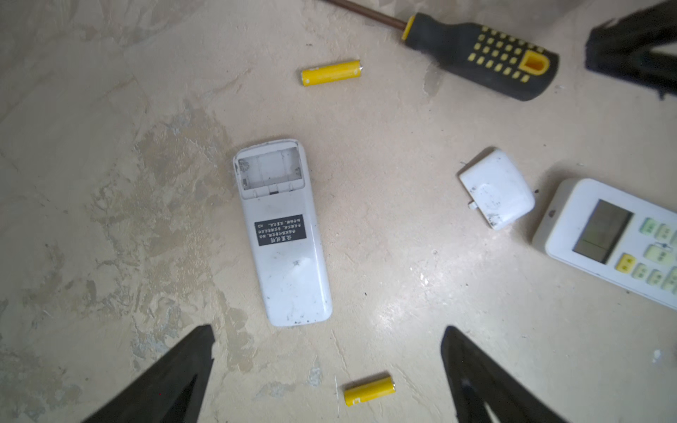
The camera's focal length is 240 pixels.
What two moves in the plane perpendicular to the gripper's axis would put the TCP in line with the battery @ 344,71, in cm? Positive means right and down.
[+1.6, -9.1]
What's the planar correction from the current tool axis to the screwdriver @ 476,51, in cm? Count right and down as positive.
[+9.5, -10.1]
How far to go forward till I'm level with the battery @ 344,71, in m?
0.127
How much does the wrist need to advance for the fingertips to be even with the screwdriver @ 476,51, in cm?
10.7
